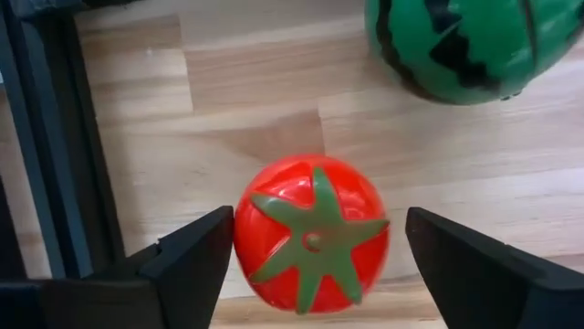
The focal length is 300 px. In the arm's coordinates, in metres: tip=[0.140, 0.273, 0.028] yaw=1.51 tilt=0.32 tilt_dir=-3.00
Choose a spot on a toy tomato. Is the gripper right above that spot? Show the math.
Toy tomato: at (311, 232)
Spot straight below the gripper: (321, 220)
Offset right in the picture ≈ -0.004 m
Offset up in the picture ≈ -0.001 m
Picture right, in the arm's axes = (cos(yaw), sin(yaw)) = (cos(1.51), sin(1.51)) = (0.061, 0.998)
Picture up, in the arm's axes = (-sin(yaw), cos(yaw)) = (-0.998, 0.061)
Move = offset right × picture right + offset up × picture up = -0.004 × (0.061, 0.998) + (-0.001) × (-0.998, 0.061) = (0.001, -0.004) m
Goal = tip + move = (0.140, 0.273) + (0.001, -0.004) = (0.141, 0.269) m
Length of the move = √(0.001² + (-0.004)²) = 0.004 m
Lined up (within 0.02 m)? 0.004 < 0.02, so yes
